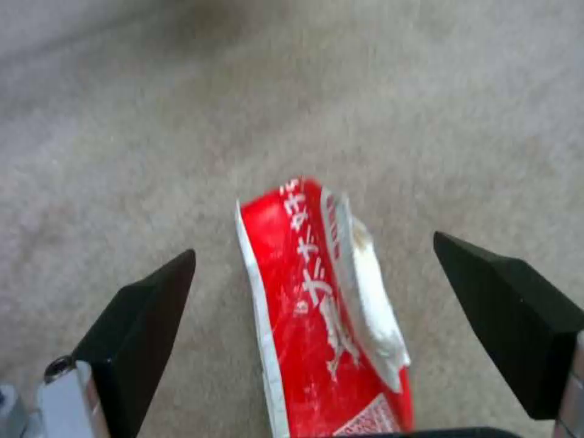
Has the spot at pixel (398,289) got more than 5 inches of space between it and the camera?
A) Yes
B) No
A

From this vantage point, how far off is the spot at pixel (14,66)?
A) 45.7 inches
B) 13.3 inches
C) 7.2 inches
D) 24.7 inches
B

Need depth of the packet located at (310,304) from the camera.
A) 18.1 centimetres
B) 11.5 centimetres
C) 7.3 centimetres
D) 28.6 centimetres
A

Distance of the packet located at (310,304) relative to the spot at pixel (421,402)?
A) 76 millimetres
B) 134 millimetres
A

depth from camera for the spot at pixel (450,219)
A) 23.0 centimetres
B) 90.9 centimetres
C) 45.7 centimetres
A

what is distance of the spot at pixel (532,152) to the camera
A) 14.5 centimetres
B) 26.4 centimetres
B

